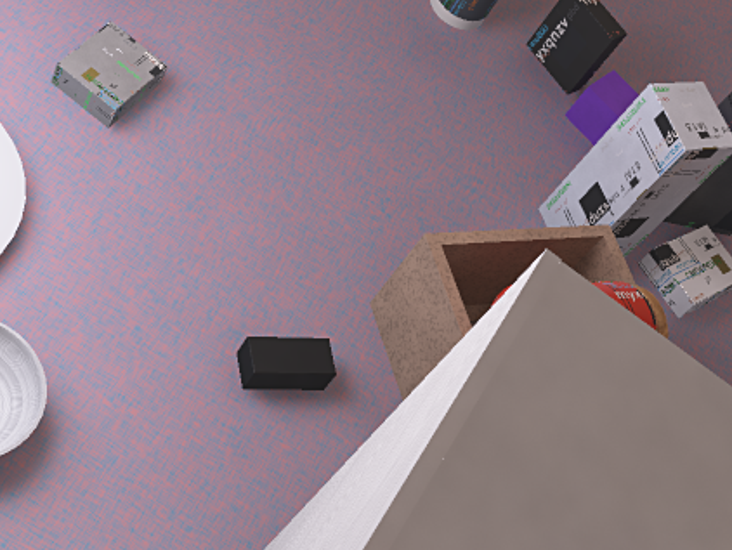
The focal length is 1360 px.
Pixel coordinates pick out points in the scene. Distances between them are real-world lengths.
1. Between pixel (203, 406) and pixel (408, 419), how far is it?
0.43 m
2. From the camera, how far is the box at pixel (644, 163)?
1.28 m
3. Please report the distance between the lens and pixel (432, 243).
1.17 m
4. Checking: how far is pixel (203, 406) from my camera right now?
1.14 m
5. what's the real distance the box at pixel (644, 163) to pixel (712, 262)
0.21 m
